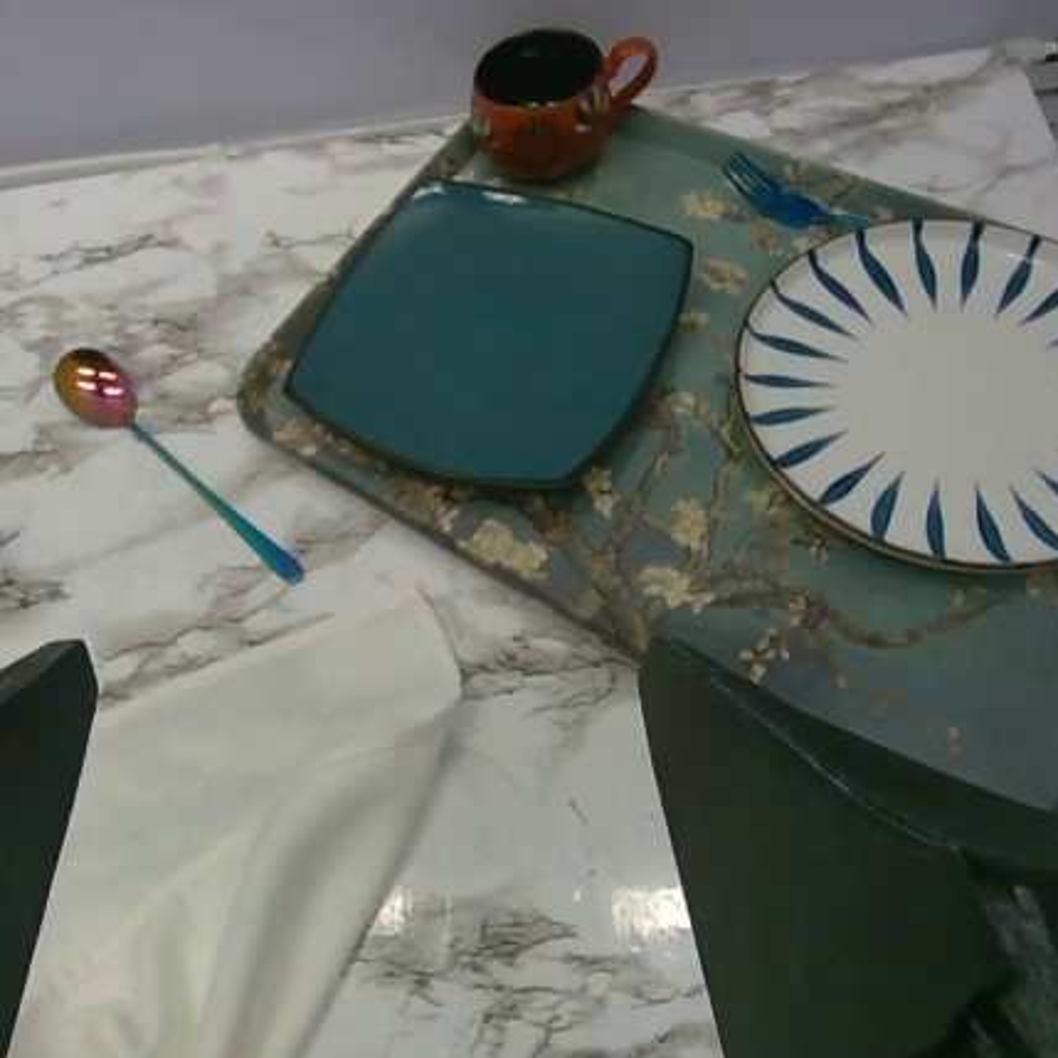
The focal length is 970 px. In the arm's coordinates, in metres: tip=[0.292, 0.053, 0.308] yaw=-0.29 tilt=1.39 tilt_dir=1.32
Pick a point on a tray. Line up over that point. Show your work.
Tray: at (1004, 679)
Going straight down, the gripper lands at: (525, 922)
Gap right in the image ≈ 0.209 m
Gap up in the image ≈ 0.089 m
Image right, in the arm's axes = (cos(yaw), sin(yaw)) = (cos(-0.29), sin(-0.29)) = (0.958, -0.286)
Image up, in the arm's axes = (-sin(yaw), cos(yaw)) = (0.286, 0.958)
Move = gap right × image right + gap up × image up = 0.209 × (0.958, -0.286) + 0.089 × (0.286, 0.958) = (0.226, 0.025) m
New position = tip + move = (0.292, 0.053) + (0.226, 0.025) = (0.518, 0.078) m
Distance to move = √(0.226² + 0.025²) = 0.227 m
Already lined up (within 0.02 m)? 0.227 ≥ 0.02, so no
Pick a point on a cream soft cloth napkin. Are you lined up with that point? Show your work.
Cream soft cloth napkin: at (255, 795)
Going straight down, the gripper lands at: (525, 922)
Gap right in the image ≈ -0.122 m
Gap up in the image ≈ 0.059 m
Image right, in the arm's axes = (cos(yaw), sin(yaw)) = (cos(-0.29), sin(-0.29)) = (0.958, -0.286)
Image up, in the arm's axes = (-sin(yaw), cos(yaw)) = (0.286, 0.958)
Move = gap right × image right + gap up × image up = -0.122 × (0.958, -0.286) + 0.059 × (0.286, 0.958) = (-0.100, 0.091) m
New position = tip + move = (0.292, 0.053) + (-0.100, 0.091) = (0.192, 0.144) m
Distance to move = √((-0.100)² + 0.091²) = 0.135 m
Lined up (within 0.02 m)? 0.135 ≥ 0.02, so no
